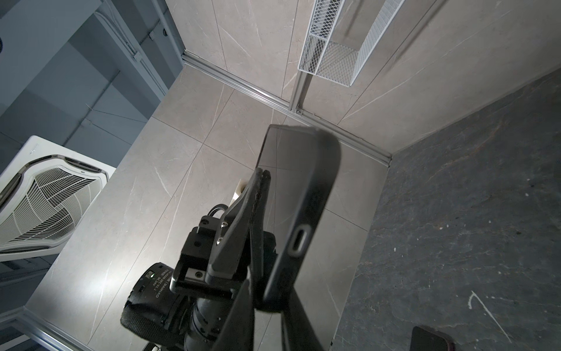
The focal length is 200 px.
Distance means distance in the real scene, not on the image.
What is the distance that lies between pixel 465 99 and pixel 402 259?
1.275 feet

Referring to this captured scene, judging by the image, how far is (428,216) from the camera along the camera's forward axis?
44.8 centimetres

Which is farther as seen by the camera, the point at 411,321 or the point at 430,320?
the point at 411,321

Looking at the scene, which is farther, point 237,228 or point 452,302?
point 452,302

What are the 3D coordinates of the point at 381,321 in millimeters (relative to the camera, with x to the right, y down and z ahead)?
(257, 308, 443)

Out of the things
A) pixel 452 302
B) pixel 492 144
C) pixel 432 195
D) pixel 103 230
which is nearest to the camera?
pixel 452 302

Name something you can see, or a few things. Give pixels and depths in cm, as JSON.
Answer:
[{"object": "charging-port cutout", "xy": [299, 238], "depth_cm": 6.7}]

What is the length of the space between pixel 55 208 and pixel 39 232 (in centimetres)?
21.7

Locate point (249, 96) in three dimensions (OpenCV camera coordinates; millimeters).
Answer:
(-81, -317, 843)

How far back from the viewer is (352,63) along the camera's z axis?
0.462m

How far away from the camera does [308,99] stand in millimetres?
745

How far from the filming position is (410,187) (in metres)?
0.553

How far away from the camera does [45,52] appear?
4.821 feet

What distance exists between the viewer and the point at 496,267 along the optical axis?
0.954 ft

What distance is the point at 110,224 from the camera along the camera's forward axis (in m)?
0.710

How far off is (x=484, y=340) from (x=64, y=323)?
105.8 centimetres

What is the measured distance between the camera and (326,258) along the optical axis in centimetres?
71.7

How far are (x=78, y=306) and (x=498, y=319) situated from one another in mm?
1043
